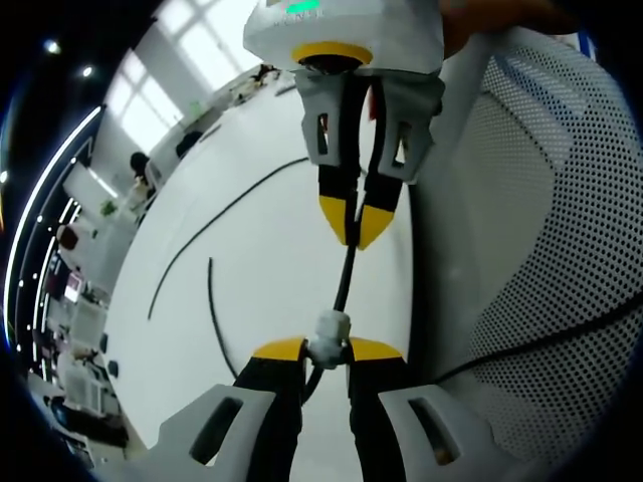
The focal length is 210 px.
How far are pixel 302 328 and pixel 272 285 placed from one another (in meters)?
0.08

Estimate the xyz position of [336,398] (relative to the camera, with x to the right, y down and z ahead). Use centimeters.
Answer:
(1.1, 15.7, 17.5)

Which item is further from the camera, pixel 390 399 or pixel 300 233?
pixel 300 233

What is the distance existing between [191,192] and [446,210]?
2.336 ft

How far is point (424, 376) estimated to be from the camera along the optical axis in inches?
6.14

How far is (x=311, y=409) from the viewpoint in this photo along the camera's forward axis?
0.575ft

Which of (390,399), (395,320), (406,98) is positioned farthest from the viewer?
(395,320)

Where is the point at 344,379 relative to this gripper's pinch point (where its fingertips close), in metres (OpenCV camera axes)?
(0.016, 0.078, 0.068)

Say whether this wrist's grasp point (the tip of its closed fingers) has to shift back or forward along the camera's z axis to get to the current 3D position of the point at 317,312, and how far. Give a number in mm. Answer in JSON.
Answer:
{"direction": "forward", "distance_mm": 118}

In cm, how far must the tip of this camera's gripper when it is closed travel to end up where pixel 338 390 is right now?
11.0

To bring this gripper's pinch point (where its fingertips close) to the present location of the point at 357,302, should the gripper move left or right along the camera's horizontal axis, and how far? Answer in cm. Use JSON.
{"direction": "right", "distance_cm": 3.1}

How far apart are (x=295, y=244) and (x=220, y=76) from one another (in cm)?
257.2

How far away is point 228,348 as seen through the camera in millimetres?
250

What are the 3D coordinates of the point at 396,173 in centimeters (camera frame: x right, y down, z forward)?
(4.1, -4.1, 11.3)

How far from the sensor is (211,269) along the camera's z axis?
34.7 centimetres

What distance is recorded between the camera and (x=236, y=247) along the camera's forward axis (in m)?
0.35

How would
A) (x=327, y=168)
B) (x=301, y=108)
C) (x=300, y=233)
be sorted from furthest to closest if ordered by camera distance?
1. (x=301, y=108)
2. (x=300, y=233)
3. (x=327, y=168)

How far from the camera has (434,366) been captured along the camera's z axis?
157 millimetres

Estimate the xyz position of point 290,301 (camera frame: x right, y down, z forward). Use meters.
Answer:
(-0.042, 0.071, 0.253)

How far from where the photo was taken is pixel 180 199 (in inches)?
24.60

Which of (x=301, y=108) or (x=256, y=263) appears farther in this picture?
(x=301, y=108)

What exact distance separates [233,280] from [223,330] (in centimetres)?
8.1

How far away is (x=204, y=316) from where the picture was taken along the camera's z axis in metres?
0.30

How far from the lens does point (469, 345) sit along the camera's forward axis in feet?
0.48

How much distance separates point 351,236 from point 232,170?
1.653ft

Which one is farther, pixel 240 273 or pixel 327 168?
pixel 240 273

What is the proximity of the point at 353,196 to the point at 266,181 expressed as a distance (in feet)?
1.05
